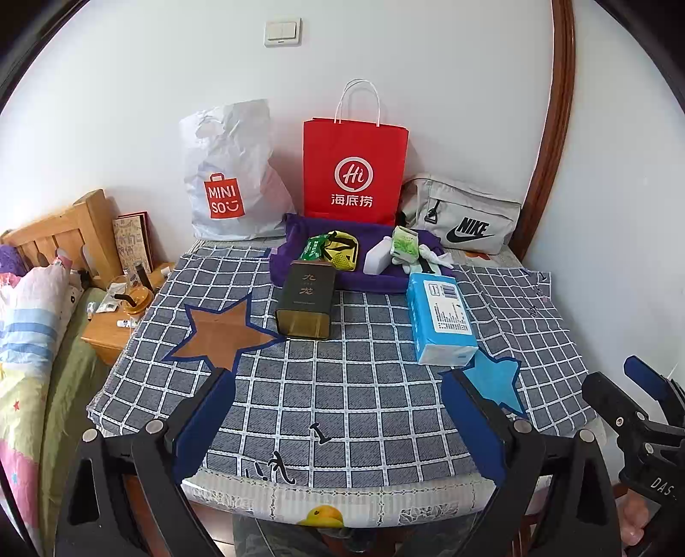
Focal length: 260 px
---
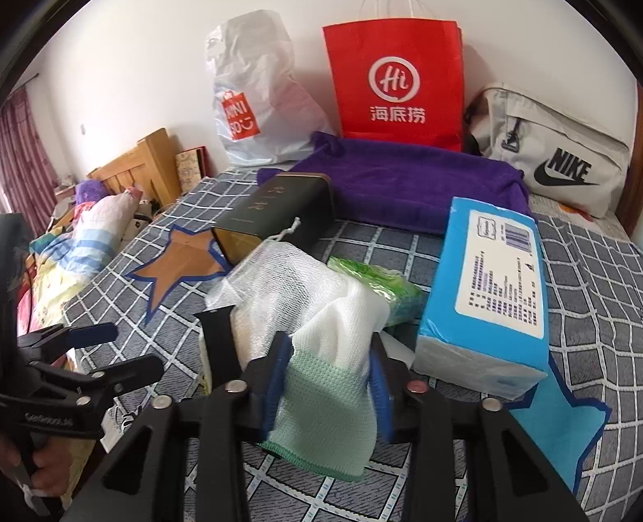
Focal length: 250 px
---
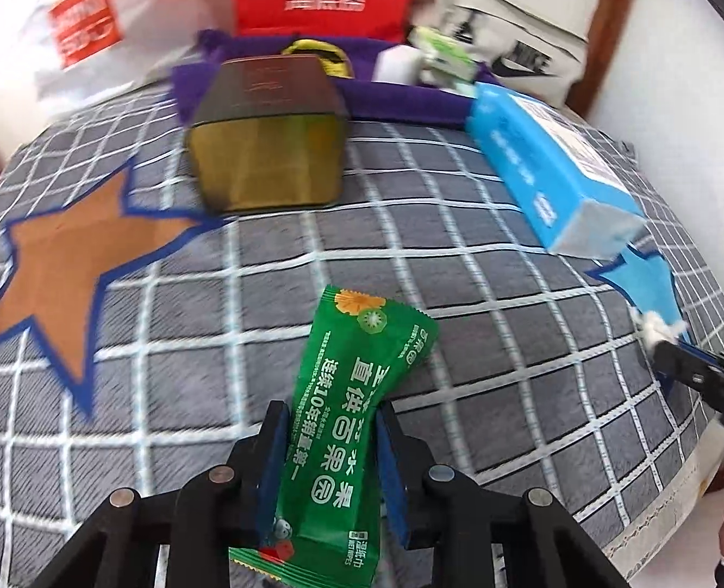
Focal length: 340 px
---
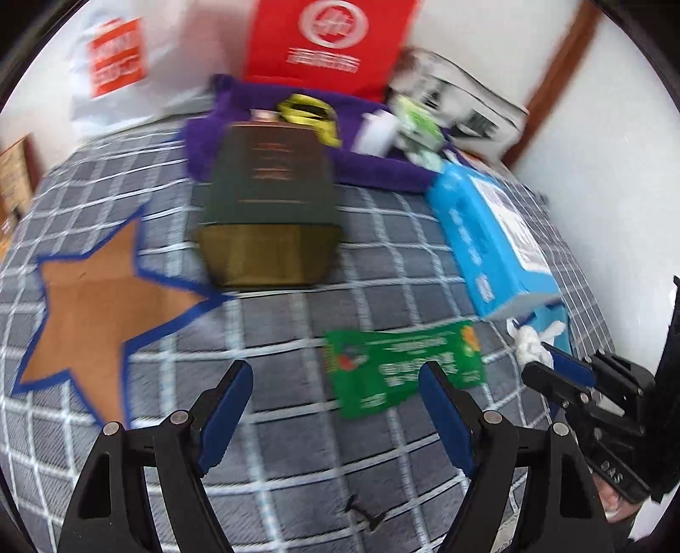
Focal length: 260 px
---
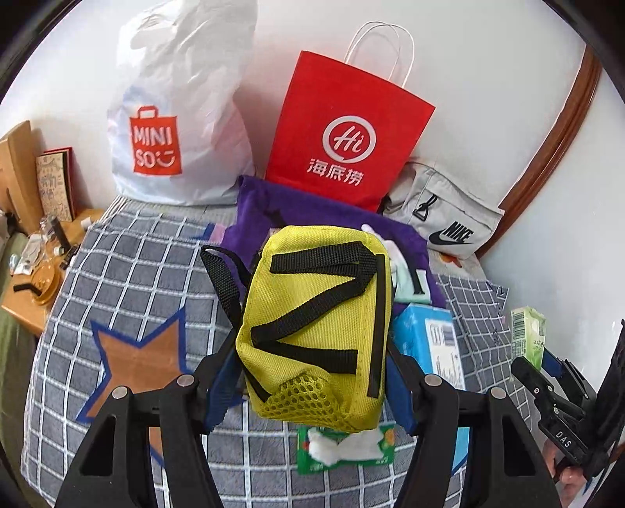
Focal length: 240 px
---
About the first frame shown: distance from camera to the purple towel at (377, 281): 18.6 inches.
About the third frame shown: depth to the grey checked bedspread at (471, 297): 6.6 inches.
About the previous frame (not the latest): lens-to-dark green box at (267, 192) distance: 5.0 inches.
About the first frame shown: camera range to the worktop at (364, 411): 12.6 inches.
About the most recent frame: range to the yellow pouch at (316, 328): 4.0 inches.
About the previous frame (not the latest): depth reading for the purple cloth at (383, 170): 9.2 inches.
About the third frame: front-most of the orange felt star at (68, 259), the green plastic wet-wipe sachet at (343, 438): The green plastic wet-wipe sachet.
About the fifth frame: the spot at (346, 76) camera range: 9.9 inches.
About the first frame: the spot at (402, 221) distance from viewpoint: 26.5 inches.
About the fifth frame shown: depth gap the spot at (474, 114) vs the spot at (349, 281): 10.3 inches.
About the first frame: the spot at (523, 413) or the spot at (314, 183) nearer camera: The spot at (523, 413).
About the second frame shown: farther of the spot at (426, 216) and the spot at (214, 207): The spot at (214, 207).
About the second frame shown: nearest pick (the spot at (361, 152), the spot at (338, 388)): The spot at (338, 388).
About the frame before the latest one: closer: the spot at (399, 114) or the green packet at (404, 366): The green packet at (404, 366).
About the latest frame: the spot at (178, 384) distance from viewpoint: 2.7 inches.
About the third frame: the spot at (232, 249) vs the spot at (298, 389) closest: The spot at (298, 389).
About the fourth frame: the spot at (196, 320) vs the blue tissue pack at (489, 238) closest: The spot at (196, 320).
